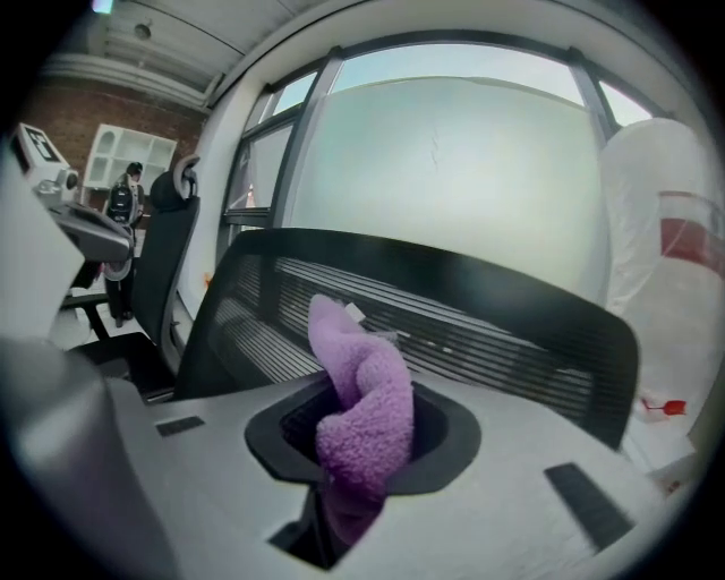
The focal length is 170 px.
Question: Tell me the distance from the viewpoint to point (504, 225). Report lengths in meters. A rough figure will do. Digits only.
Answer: 0.52

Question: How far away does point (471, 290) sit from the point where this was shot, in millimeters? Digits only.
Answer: 117

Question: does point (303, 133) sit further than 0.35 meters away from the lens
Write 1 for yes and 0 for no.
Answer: 1

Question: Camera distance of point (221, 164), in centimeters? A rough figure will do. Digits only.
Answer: 114

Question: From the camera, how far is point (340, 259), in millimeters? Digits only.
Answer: 174

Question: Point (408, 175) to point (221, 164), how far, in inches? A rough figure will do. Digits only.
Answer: 69

